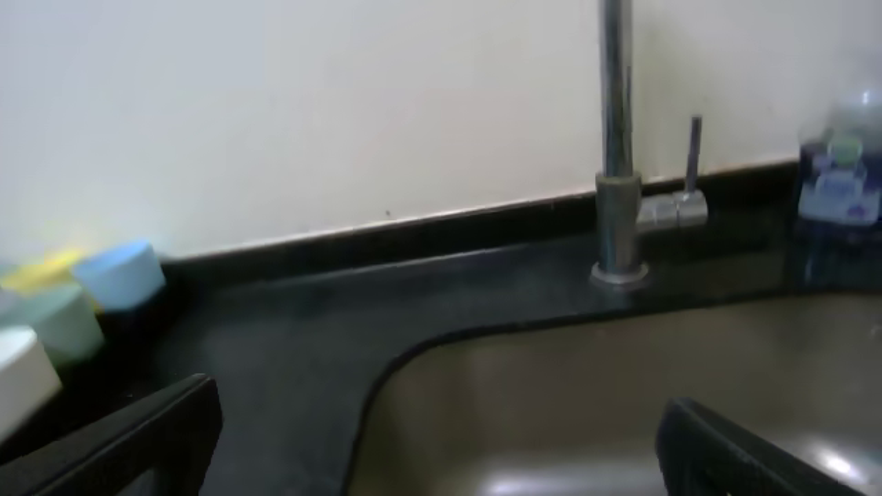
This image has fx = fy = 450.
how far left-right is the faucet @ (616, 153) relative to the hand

right: 109 mm

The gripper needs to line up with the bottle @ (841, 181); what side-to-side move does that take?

right: 280 mm

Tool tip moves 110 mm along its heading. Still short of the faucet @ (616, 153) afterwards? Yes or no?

yes

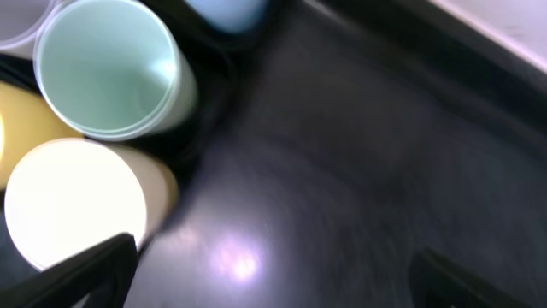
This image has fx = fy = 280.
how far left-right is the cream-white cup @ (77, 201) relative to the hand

left: 106 mm

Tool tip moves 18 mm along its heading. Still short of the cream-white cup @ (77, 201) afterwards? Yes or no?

yes

